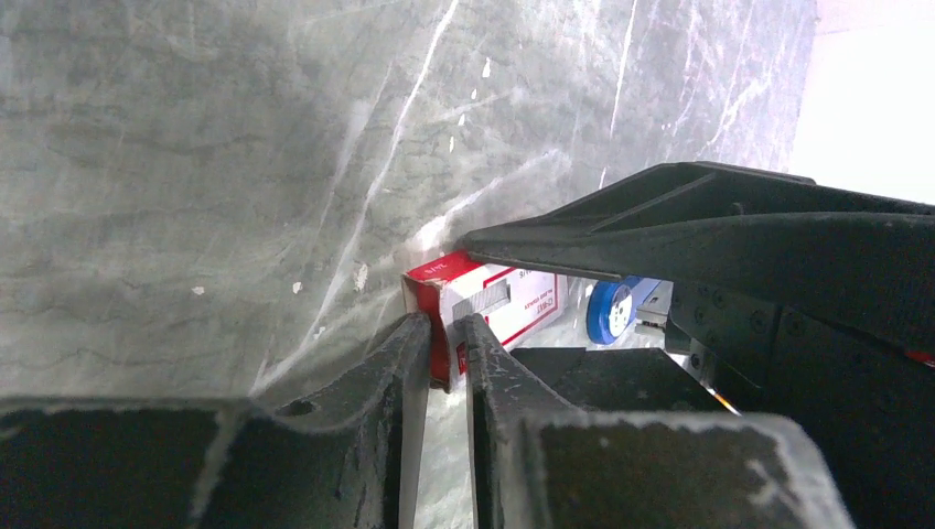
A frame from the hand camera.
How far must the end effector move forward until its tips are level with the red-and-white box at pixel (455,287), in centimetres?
Something like 0.5 centimetres.

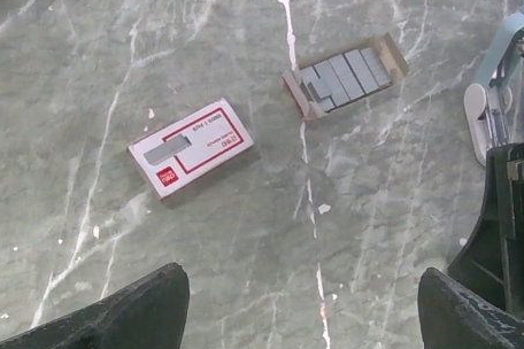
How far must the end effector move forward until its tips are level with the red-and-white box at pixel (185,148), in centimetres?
Something like 14.4 centimetres.

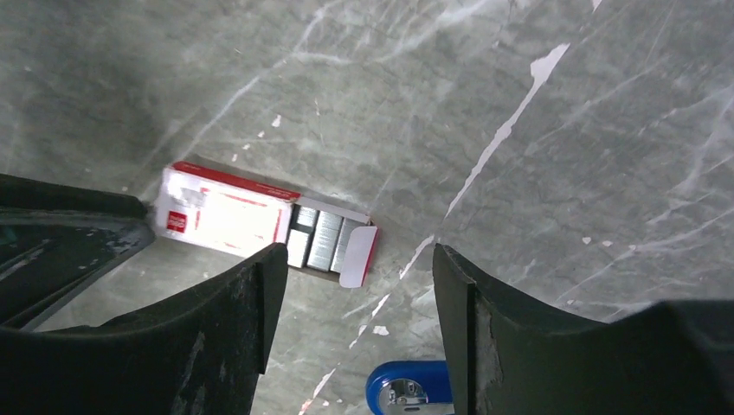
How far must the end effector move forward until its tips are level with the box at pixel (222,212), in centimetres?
Something like 3.8 centimetres.

